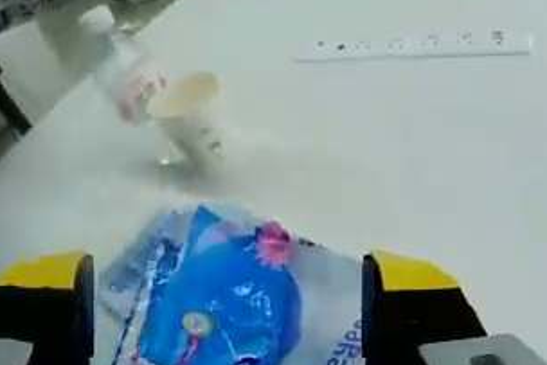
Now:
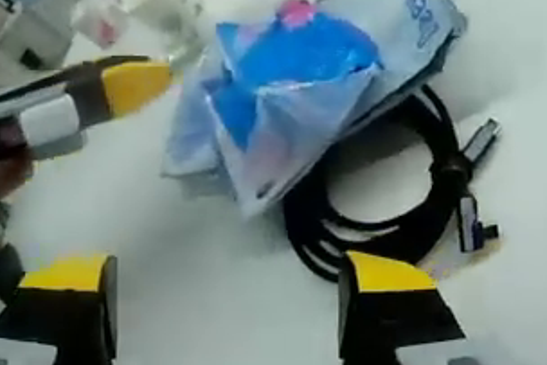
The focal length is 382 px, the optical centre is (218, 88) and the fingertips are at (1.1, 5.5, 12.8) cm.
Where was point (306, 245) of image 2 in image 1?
out of view
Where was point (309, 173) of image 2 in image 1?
out of view
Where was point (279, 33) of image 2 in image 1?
[247, 250]
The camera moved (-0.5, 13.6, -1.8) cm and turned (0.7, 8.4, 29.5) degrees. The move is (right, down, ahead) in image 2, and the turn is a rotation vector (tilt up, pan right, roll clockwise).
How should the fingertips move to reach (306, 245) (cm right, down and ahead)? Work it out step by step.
Match in image 1: out of view, so can't triangulate
Depth ≈ 18.1 cm
Right of the camera ≈ 4.5 cm
Down from the camera ≈ 8.1 cm
Offset = (right, down, depth) - fingertips = (4.5, 8.1, 18.1) - (1.1, 5.5, 12.8) = (3.4, 2.6, 5.3) cm
Between the fingers? no
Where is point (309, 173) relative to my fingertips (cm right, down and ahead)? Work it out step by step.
Match in image 1: out of view, so can't triangulate
Depth ≈ 20.4 cm
Right of the camera ≈ 5.0 cm
Down from the camera ≈ 4.7 cm
Offset = (right, down, depth) - fingertips = (5.0, 4.7, 20.4) - (1.1, 5.5, 12.8) = (3.9, -0.8, 7.6) cm
Between the fingers? no
